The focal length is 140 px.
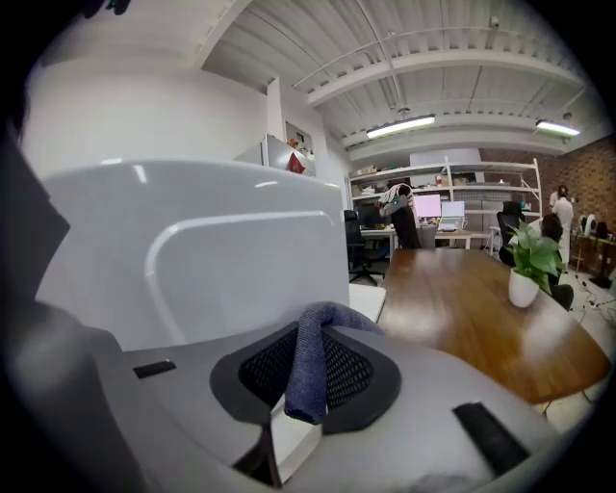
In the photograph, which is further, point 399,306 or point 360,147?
point 360,147

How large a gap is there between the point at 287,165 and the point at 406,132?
3395 millimetres

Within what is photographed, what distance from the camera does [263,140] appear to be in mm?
693

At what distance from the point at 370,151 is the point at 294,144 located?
2883 mm

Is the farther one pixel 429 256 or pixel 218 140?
pixel 218 140

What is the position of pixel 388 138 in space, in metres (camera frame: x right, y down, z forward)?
(1.801, -2.507, 2.592)

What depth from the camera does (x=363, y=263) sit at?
219.4 centimetres

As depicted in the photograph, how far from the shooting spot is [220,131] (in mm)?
986

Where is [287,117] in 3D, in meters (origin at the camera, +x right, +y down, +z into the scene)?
(-0.248, -1.473, 1.304)

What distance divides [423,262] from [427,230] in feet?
2.303

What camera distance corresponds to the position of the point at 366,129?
2.505 m

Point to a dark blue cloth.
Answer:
(311, 371)

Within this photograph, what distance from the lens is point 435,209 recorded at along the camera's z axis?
1826 millimetres

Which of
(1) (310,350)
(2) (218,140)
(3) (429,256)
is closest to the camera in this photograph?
(1) (310,350)

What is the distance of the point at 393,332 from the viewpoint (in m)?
0.256

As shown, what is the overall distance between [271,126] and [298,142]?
0.361 metres

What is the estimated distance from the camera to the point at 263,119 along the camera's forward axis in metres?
1.317

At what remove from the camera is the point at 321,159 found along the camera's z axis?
6.151 ft
